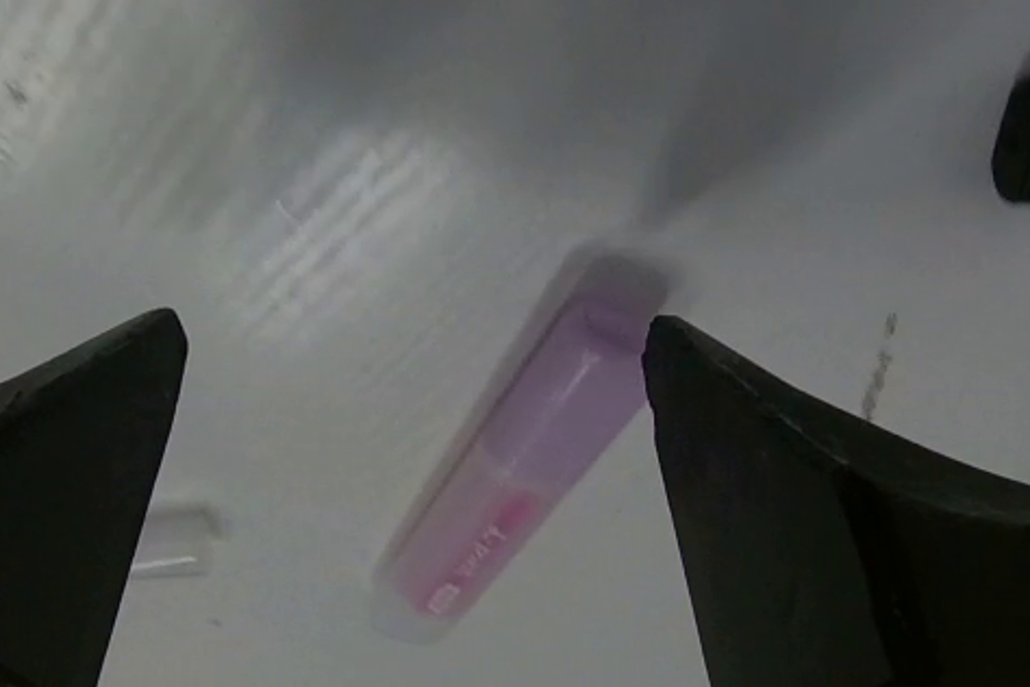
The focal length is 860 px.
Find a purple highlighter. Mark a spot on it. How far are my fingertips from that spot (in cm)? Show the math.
Where the fingertips would meet: at (410, 336), depth ≈ 14.9 cm
Purple highlighter: at (576, 392), depth ≈ 17.5 cm
Forward = object depth − fingertip depth = 17.5 − 14.9 = 2.6 cm
Right of the fingertips ≈ 3.3 cm
Down from the fingertips ≈ 1.5 cm
Straight-line distance = √(forward² + right² + down²) = √(2.6² + 3.3² + 1.5²) = 4.5 cm
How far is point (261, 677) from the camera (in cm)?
25.3
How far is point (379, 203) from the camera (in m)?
0.160
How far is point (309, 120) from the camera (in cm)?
15.1
